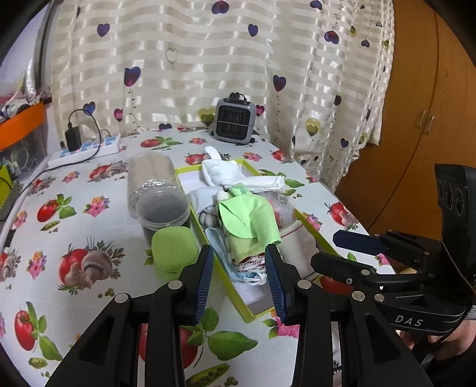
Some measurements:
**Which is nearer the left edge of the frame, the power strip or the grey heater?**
The power strip

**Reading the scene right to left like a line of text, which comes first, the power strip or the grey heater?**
The grey heater

